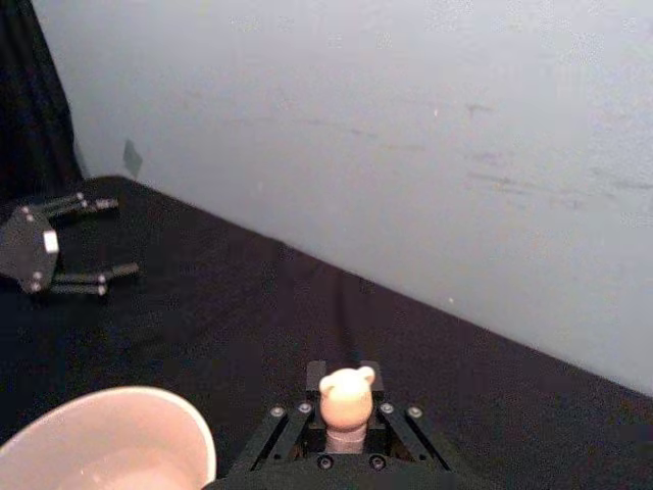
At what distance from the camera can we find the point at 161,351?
1.299 ft

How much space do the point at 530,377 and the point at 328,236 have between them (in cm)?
27.4

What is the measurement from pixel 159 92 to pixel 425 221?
45.5 cm

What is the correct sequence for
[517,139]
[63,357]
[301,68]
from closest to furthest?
[517,139]
[63,357]
[301,68]

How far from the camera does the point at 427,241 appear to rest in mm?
434

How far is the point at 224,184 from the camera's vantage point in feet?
1.992

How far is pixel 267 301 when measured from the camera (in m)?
0.460

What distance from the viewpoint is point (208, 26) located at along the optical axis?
497mm

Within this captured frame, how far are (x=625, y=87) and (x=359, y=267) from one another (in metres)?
0.316

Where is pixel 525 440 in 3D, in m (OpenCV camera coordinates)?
(0.159, 0.154, 0.313)

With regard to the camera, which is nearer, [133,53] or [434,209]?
[434,209]

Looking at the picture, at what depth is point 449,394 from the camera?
13.79 inches

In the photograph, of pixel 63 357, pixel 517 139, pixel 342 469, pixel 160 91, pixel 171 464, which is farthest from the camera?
pixel 160 91

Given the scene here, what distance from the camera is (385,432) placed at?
0.132m

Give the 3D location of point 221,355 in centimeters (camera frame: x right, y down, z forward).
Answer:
(-9.9, 10.8, 39.1)

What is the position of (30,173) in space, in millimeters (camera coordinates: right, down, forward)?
(-613, -151, 831)

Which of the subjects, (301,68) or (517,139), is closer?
(517,139)

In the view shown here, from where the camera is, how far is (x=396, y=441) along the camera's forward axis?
0.125m

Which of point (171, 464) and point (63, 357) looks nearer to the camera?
point (171, 464)

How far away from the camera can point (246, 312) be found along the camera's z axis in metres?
0.443

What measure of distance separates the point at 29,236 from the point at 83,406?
143 millimetres

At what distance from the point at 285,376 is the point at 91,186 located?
0.599 m

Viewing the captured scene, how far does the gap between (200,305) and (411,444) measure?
37.5 cm
